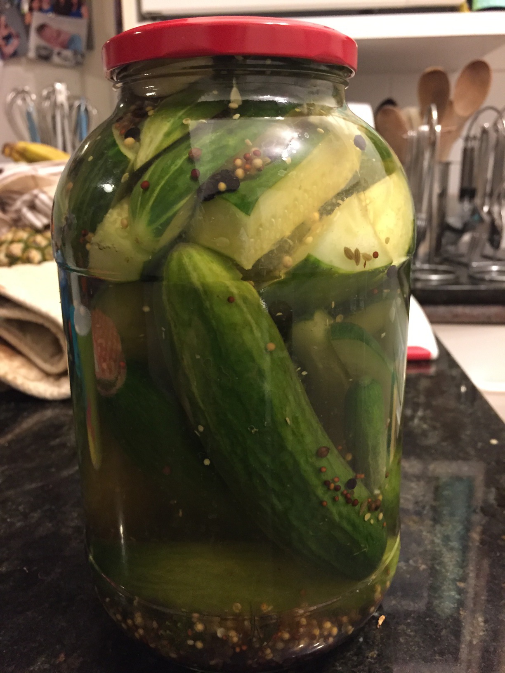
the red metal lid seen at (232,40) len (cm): 10.3
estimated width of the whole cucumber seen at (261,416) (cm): 4.8
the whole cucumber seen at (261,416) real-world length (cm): 15.8
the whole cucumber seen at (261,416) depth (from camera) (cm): 36.3
